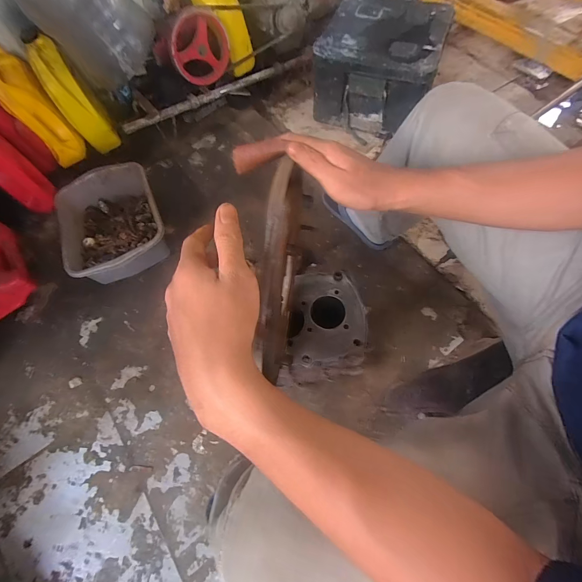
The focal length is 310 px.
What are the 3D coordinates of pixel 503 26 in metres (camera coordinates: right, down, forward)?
(0.755, -0.940, 1.106)

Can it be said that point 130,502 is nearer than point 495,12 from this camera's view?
Yes

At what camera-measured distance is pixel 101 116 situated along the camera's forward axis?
3.326 ft

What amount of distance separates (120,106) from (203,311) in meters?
1.253

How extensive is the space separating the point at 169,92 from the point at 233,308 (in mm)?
1115

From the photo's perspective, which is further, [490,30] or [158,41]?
[490,30]

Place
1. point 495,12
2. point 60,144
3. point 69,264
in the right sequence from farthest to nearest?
1. point 495,12
2. point 60,144
3. point 69,264

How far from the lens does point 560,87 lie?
1145 millimetres

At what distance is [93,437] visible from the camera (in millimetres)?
718

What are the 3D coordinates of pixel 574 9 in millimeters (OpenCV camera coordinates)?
(1204, -1192, 1321)

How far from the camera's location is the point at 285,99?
1.214 metres

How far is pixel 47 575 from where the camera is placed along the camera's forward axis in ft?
1.988

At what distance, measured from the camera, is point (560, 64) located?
968 mm

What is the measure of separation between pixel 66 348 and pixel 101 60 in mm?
805

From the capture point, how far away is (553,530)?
0.744 ft

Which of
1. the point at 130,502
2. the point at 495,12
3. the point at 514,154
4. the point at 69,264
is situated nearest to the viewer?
the point at 514,154

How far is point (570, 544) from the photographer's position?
221mm

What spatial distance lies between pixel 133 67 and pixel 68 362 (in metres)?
0.837

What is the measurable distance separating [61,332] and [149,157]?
689 mm

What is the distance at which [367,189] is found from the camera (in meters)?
0.308

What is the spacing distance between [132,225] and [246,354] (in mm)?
835

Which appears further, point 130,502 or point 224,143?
point 224,143

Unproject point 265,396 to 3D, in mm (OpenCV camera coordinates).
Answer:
(-15, 64, 189)
